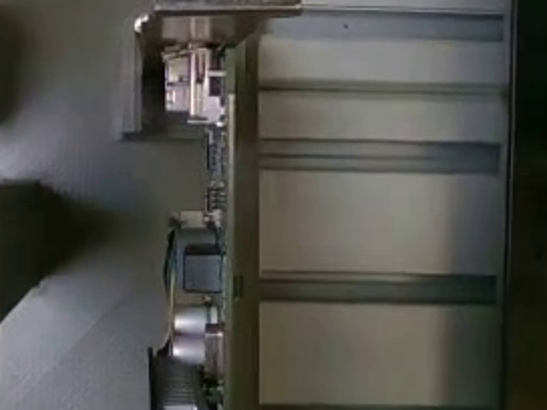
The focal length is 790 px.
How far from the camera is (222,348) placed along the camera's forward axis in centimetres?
13.9

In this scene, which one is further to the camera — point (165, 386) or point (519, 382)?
point (519, 382)

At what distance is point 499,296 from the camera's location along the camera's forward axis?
0.242 metres

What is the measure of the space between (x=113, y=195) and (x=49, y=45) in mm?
47

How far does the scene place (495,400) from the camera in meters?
0.247

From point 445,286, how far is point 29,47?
14.0 centimetres

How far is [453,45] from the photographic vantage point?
0.800ft

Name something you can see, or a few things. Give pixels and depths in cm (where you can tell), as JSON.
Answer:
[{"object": "gpu", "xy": [224, 228]}, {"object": "grey holder", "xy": [71, 125], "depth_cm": 21.9}]

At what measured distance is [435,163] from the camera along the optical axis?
0.800 feet

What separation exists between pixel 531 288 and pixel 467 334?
2.5cm

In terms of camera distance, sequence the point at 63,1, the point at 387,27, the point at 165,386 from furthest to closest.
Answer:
the point at 387,27
the point at 63,1
the point at 165,386

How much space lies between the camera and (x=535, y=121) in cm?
22.9

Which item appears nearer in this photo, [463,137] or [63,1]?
[63,1]

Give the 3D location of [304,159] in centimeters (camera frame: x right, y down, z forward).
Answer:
(0.8, -1.3, 23.7)

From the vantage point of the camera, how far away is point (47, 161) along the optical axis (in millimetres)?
218

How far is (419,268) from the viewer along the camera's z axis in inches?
9.60

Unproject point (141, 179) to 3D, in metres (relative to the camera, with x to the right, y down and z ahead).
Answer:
(-0.038, -0.007, 0.223)

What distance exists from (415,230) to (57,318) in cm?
10.7
